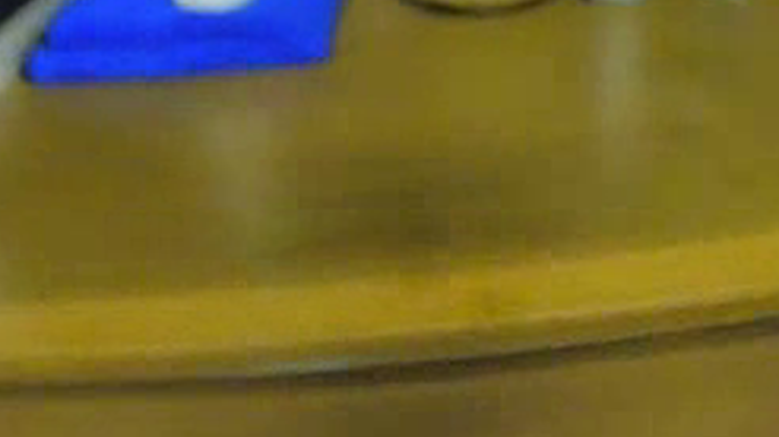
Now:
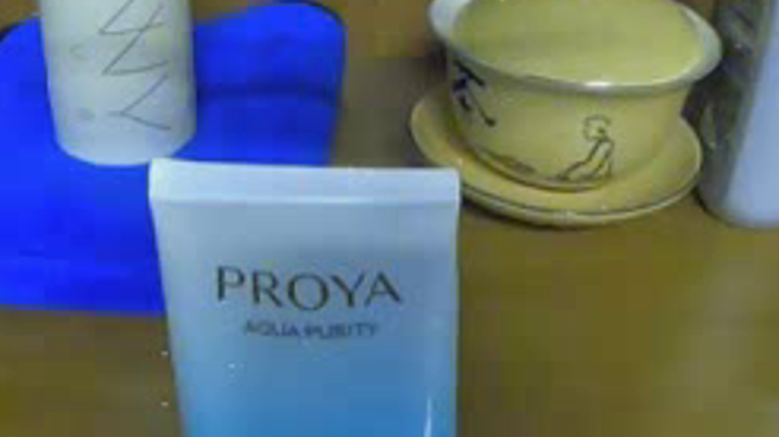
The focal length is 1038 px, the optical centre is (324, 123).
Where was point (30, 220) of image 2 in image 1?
[170, 31]
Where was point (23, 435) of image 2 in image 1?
[180, 123]
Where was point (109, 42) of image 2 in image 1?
out of view
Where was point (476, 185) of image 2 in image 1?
out of view
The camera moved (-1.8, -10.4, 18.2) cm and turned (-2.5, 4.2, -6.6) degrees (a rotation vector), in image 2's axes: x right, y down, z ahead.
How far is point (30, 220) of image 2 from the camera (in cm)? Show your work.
Same point in image 1: (170, 31)
Lens distortion: too large to triangulate
Depth ≈ 25.5 cm
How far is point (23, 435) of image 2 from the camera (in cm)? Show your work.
Same point in image 1: (180, 123)
Lens distortion: too large to triangulate
Depth ≈ 21.2 cm
